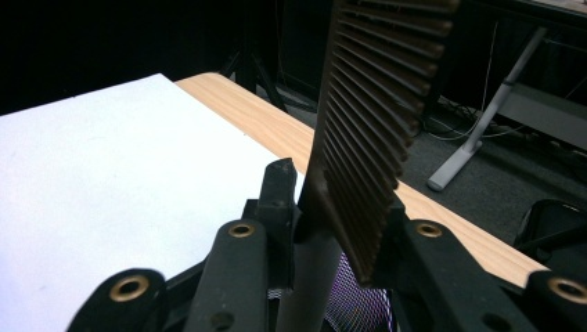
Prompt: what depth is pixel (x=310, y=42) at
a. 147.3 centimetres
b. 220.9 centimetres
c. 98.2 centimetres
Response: a

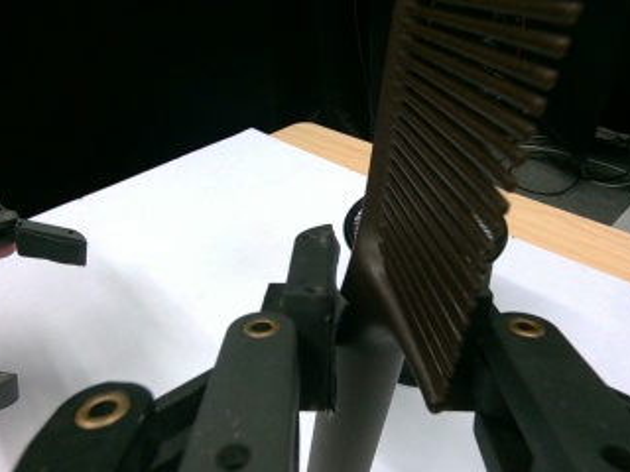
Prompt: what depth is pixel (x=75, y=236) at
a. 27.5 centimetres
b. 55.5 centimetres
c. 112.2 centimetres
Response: a

